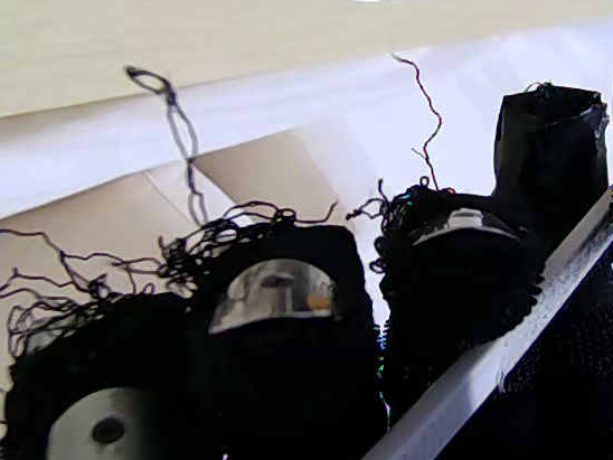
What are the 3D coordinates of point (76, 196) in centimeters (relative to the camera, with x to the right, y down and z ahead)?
(-15.5, -2.5, 47.4)

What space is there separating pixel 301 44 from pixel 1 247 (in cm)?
26.6

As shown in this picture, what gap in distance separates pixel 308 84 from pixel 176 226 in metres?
0.18

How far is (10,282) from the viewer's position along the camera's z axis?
0.44 meters

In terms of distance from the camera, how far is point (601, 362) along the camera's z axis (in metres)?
0.09

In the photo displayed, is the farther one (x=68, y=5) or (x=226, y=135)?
(x=226, y=135)

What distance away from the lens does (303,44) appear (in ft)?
1.75

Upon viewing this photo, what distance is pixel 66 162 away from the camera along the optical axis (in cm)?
48.1

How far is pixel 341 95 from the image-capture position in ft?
1.89

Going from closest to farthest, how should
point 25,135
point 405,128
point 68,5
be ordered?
point 68,5, point 25,135, point 405,128

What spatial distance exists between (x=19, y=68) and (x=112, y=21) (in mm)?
66

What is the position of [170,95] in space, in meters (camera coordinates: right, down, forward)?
(-0.104, -0.108, 0.515)

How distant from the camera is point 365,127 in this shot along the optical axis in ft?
1.87

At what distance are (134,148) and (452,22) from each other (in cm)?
32.9

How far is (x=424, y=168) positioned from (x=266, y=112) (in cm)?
15.2

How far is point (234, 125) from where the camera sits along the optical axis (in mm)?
530

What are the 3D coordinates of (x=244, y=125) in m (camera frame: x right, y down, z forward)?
(-0.049, -0.088, 0.533)

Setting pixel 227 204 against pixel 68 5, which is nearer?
pixel 68 5

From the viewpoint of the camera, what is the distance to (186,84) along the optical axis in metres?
0.53

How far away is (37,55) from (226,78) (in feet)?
0.53

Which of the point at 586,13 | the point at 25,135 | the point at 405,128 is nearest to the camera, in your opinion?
the point at 25,135

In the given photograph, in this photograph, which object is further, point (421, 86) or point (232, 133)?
point (421, 86)

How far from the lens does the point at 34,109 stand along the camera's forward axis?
483 mm
